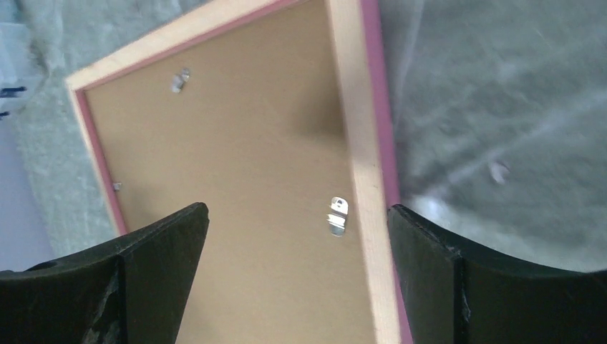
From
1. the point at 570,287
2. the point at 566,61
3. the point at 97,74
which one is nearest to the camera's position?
the point at 570,287

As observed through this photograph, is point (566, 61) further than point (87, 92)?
No

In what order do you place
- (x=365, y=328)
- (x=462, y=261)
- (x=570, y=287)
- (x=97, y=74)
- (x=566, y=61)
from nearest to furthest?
(x=570, y=287) < (x=462, y=261) < (x=566, y=61) < (x=365, y=328) < (x=97, y=74)

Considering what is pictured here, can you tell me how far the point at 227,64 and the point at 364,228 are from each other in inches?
5.40

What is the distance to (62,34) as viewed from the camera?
33.8 centimetres

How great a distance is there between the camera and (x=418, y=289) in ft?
0.35

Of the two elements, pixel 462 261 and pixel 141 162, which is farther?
pixel 141 162

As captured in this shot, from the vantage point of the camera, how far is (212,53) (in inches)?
8.29

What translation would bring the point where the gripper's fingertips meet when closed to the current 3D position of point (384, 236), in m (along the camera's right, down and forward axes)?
(0.046, 0.017, 0.018)

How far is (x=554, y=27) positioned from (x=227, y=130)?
0.609 ft

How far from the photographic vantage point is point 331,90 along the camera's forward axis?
0.552ft

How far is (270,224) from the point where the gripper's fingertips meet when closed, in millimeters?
82

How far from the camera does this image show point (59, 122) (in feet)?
1.36

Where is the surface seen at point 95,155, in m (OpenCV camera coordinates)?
(-0.232, -0.017, 0.333)

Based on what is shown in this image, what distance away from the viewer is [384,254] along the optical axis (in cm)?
17.0

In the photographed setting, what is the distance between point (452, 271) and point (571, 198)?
8.3 cm

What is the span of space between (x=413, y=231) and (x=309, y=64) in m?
0.11

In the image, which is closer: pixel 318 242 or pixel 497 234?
pixel 497 234

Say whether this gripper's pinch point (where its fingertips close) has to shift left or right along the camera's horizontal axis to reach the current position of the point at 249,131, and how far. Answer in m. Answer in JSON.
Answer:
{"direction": "left", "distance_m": 0.035}

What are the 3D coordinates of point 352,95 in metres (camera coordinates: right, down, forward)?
(0.022, -0.038, 0.157)

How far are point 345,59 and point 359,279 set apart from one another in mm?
130

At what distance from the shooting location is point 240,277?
10.55 inches

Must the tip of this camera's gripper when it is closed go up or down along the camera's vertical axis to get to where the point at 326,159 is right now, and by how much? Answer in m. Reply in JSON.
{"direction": "up", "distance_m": 0.025}

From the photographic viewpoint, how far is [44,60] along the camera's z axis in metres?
0.39

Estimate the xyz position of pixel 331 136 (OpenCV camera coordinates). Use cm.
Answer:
(1.2, -1.9, 17.6)

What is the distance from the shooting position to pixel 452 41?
0.437 feet

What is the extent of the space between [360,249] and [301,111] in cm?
8.9
